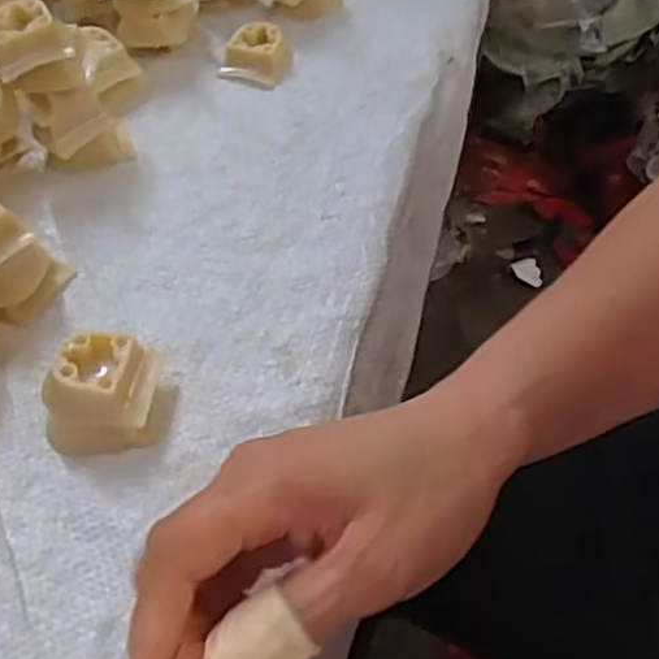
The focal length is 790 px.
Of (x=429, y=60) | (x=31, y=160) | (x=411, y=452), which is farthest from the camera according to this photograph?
(x=429, y=60)

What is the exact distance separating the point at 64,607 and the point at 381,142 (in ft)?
0.922

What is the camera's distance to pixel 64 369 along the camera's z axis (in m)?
0.308

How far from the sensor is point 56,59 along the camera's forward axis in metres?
0.380

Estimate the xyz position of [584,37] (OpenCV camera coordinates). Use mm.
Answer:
(386, -445, 1189)

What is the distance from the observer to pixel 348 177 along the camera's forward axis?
418mm

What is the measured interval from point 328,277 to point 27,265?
137mm

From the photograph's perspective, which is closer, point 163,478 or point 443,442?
point 443,442

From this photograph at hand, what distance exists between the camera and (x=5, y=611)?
283 millimetres

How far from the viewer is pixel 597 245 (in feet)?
1.023

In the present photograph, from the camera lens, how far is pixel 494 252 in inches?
53.29

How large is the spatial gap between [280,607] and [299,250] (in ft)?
0.680

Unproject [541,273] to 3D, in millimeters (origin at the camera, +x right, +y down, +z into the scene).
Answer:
(347, -94, 1313)

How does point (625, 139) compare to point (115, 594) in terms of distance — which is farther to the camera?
point (625, 139)

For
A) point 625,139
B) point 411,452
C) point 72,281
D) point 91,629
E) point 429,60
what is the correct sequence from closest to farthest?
point 411,452 → point 91,629 → point 72,281 → point 429,60 → point 625,139

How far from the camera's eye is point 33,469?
0.320 m

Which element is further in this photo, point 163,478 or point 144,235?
point 144,235

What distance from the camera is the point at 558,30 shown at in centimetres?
121.8

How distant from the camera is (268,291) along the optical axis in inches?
14.62

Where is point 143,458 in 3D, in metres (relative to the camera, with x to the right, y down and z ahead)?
(-0.075, 0.051, 0.320)

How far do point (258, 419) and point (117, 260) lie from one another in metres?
0.119

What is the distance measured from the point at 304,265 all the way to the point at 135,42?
0.215m

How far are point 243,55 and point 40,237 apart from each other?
0.558 ft
